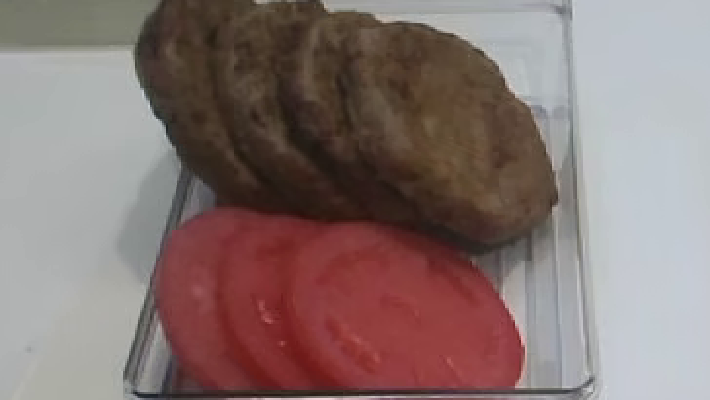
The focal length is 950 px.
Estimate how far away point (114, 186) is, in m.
0.380
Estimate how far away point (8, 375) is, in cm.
32.6
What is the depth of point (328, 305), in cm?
28.9
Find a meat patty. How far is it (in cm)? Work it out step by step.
Location: (441, 129)
Edges: (351, 34), (539, 223)
Span in pixels = sqrt((539 - 351)^2 + (223 - 34)^2) = 267 px
True span: about 9.2 cm
Depth = focal length * true span / span in pixels = 950 * 9.2 / 267 = 32.7 cm
